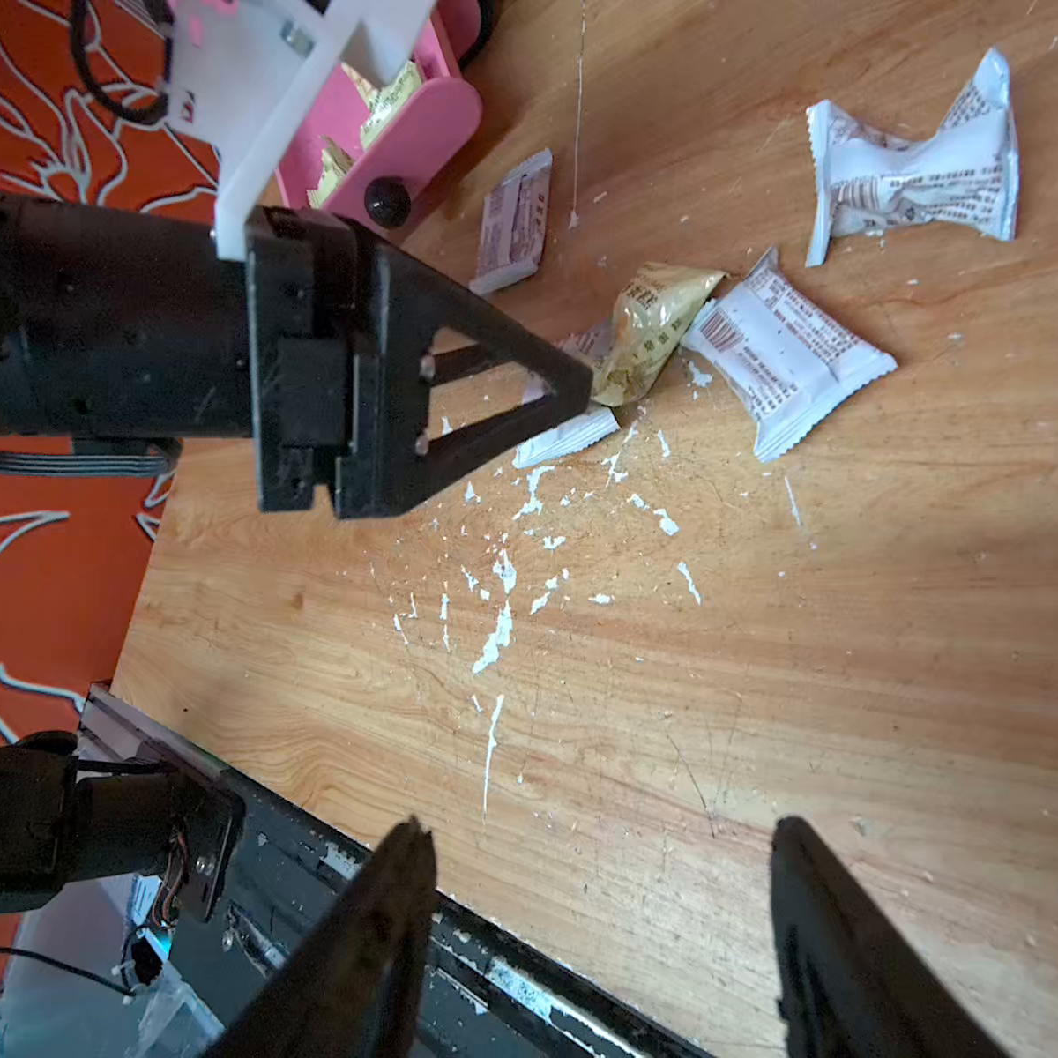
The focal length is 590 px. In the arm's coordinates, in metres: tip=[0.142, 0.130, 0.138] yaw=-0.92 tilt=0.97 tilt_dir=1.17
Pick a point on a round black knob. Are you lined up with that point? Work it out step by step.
Round black knob: pixel (389, 196)
Going straight down, the gripper lands at: (835, 799)
Offset right in the picture ~ -0.242 m
Offset up in the picture ~ 0.345 m
Picture right, in the arm's axes = (cos(yaw), sin(yaw)) = (cos(-0.92), sin(-0.92)) = (0.606, -0.796)
Picture up, in the arm's axes = (-sin(yaw), cos(yaw)) = (0.796, 0.606)
Move = offset right * picture right + offset up * picture up = -0.242 * (0.606, -0.796) + 0.345 * (0.796, 0.606) = (0.128, 0.402) m
New position = tip + move = (0.142, 0.130) + (0.128, 0.402) = (0.270, 0.532) m
Distance to move = sqrt(0.128**2 + 0.402**2) = 0.422 m
Lined up (within 0.02 m)? 0.422 >= 0.02, so no
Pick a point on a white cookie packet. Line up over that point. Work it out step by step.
White cookie packet: pixel (783, 350)
Going straight down, the gripper lands at: (835, 799)
Offset right in the picture ~ 0.004 m
Offset up in the picture ~ 0.146 m
Picture right, in the arm's axes = (cos(yaw), sin(yaw)) = (cos(-0.92), sin(-0.92)) = (0.606, -0.796)
Picture up, in the arm's axes = (-sin(yaw), cos(yaw)) = (0.796, 0.606)
Move = offset right * picture right + offset up * picture up = 0.004 * (0.606, -0.796) + 0.146 * (0.796, 0.606) = (0.119, 0.085) m
New position = tip + move = (0.142, 0.130) + (0.119, 0.085) = (0.261, 0.215) m
Distance to move = sqrt(0.119**2 + 0.085**2) = 0.146 m
Lined up before the move (within 0.02 m)? 0.146 >= 0.02, so no
